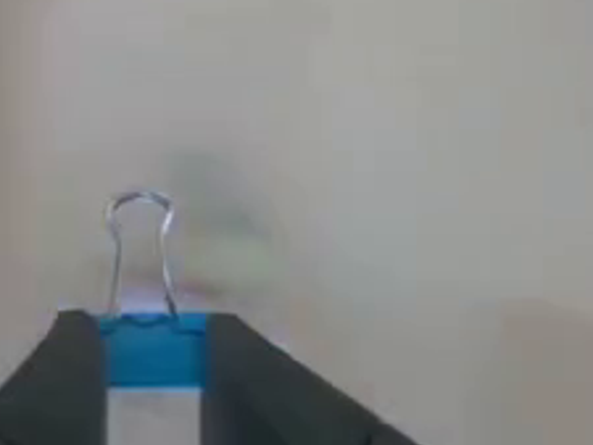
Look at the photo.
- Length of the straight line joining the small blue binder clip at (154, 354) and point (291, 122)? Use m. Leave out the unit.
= 0.063
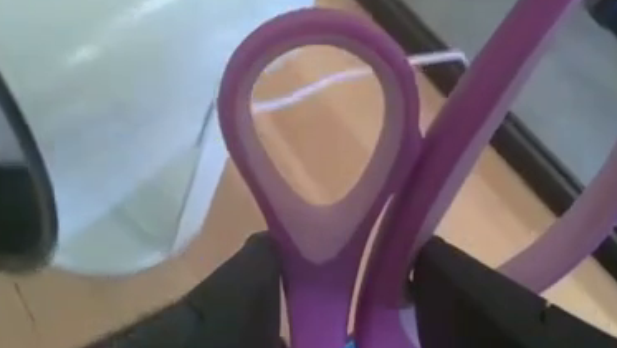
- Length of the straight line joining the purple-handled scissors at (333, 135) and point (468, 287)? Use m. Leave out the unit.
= 0.275
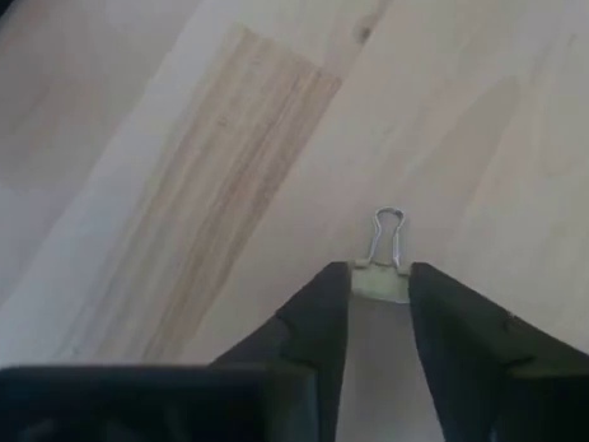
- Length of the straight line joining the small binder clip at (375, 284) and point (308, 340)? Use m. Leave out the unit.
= 0.035
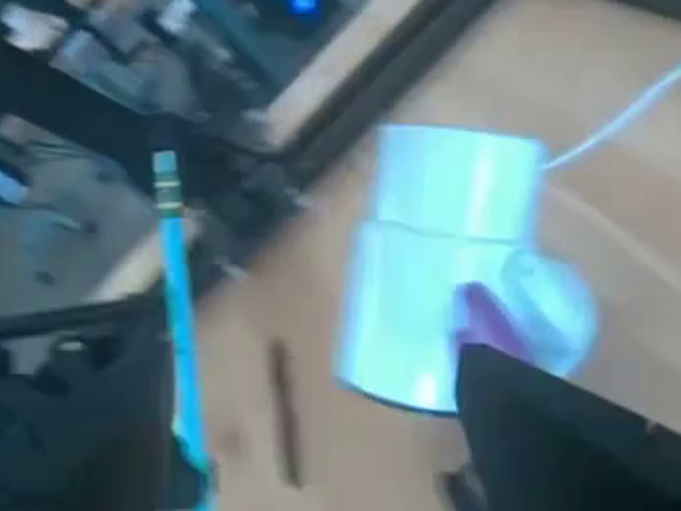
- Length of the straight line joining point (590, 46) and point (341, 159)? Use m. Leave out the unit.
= 0.254
